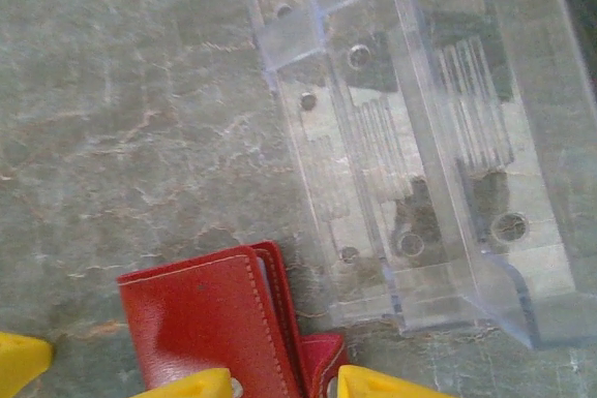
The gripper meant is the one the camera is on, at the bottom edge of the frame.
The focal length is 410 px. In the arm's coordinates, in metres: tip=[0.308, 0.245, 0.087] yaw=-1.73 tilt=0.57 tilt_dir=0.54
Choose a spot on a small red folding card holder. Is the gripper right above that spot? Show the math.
Small red folding card holder: pixel (218, 308)
Going straight down, the gripper lands at: (350, 318)
Error right in the image ≈ -0.045 m
Error up in the image ≈ 0.004 m
Image right, in the arm's axes = (cos(yaw), sin(yaw)) = (cos(-1.73), sin(-1.73)) = (-0.159, -0.987)
Image up, in the arm's axes = (-sin(yaw), cos(yaw)) = (0.987, -0.159)
Move = error right · image right + error up · image up = -0.045 · (-0.159, -0.987) + 0.004 · (0.987, -0.159) = (0.011, 0.044) m
Goal = tip + move = (0.308, 0.245) + (0.011, 0.044) = (0.319, 0.289) m
Distance to move = √(0.011² + 0.044²) = 0.045 m
Lined up (within 0.02 m)? 0.045 ≥ 0.02, so no
